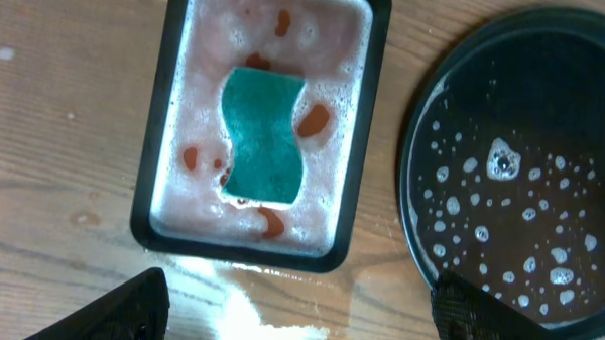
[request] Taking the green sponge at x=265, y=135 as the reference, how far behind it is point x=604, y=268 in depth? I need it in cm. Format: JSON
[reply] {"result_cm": 7.1}
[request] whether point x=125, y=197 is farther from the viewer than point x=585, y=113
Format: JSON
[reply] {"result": false}
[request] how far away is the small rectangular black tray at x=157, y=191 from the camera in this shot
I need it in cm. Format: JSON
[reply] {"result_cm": 29.2}
